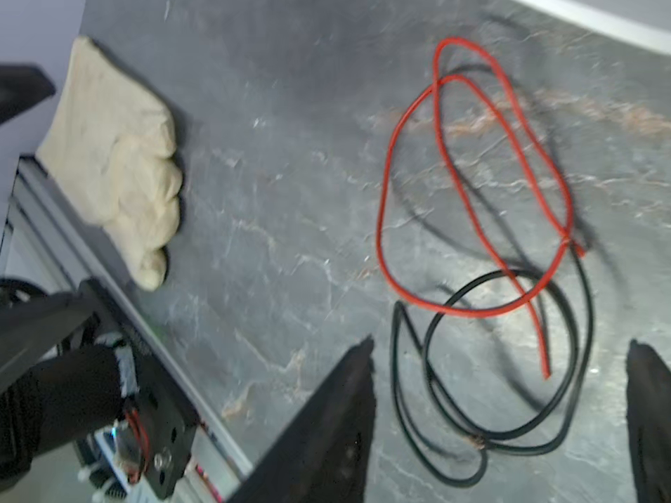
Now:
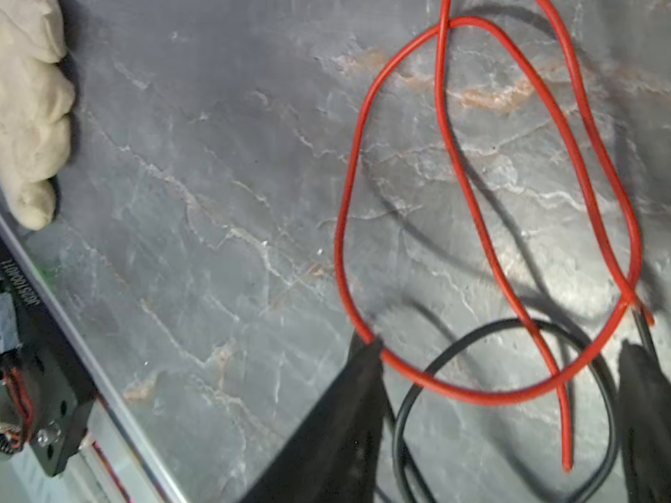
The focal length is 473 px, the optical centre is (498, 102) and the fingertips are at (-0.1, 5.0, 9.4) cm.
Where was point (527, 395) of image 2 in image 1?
[506, 313]
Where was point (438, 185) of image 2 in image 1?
[442, 192]
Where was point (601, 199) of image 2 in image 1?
[544, 179]
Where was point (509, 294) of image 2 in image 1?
[495, 257]
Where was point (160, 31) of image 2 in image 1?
[246, 121]
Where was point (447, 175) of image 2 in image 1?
[448, 184]
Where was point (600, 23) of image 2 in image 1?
[531, 66]
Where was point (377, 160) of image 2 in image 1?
[401, 183]
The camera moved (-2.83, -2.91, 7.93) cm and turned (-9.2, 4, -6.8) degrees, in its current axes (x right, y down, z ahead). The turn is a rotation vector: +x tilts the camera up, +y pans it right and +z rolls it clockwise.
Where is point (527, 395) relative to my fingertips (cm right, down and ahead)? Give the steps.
Match in image 1: (506, 313)
Lens distortion: small
With the camera's turn undone = (506, 313) rotated by (9.2, -4, 6.8) degrees = (454, 226)
Shift in y = 226 − 395 = -169 px
Pixels from centre = 226 − 102 = 124 px
Depth = (focal length × move down − pixels from centre × move ahead) / shift = (473 × (-2.91) − 124 × 7.93) / (-169) = (-1376.43 − 983.32) / (-169) = -2359.75 / (-169) = 14.0 cm
Right of the camera ≈ 0.8 cm
Down from the camera ≈ 8.2 cm
Offset = (right, down, depth) − fingertips = (0.8, 8.2, 14.0) − (-0.1, 5.0, 9.4) = (0.9, 3.2, 4.6) cm
If I closed now, would that point be between the fingertips? no
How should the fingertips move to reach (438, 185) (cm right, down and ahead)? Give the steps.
Match in image 1: (442, 192)
Lens distortion: small
With the camera's turn undone = (442, 192) rotated by (9.2, -4, 6.8) degrees = (404, 107)
Shift in y = 107 − 185 = -78 px
Pixels from centre = 107 − 102 = 5 px
Depth = (focal length × move down − pixels from centre × move ahead) / shift = (473 × (-2.91) − 5 × 7.93) / (-78) = (-1376.43 − 39.65) / (-78) = -1416.08 / (-78) = 18.2 cm
Right of the camera ≈ -2.3 cm
Down from the camera ≈ 3.0 cm
Offset = (right, down, depth) − fingertips = (-2.3, 3.0, 18.2) − (-0.1, 5.0, 9.4) = (-2.2, -2.0, 8.8) cm
If I closed now, would that point be between the fingertips? no
